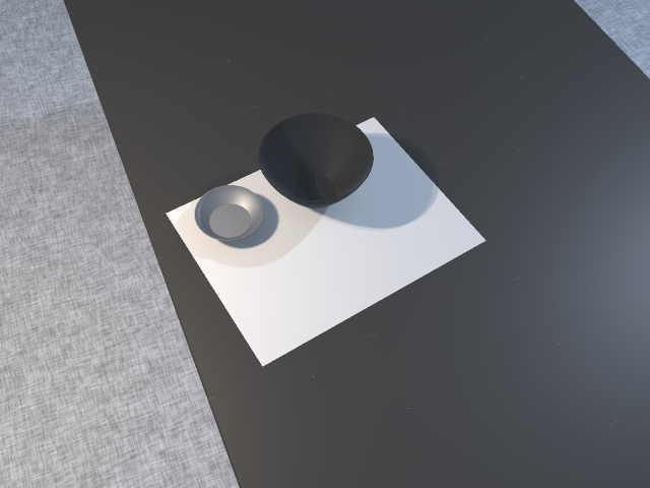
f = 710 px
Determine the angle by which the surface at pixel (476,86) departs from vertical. around 90 degrees
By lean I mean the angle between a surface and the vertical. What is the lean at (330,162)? around 34 degrees
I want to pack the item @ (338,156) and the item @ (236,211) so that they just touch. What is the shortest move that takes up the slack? around 38 mm
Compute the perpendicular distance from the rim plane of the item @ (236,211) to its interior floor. around 24 mm
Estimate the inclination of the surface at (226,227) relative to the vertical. around 90 degrees
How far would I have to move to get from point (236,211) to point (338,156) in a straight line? around 201 mm
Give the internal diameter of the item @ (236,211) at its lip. around 111 mm
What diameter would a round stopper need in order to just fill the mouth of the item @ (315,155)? around 184 mm
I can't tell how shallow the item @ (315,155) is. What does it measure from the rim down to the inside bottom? around 94 mm
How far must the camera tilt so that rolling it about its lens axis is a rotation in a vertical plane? around 56 degrees
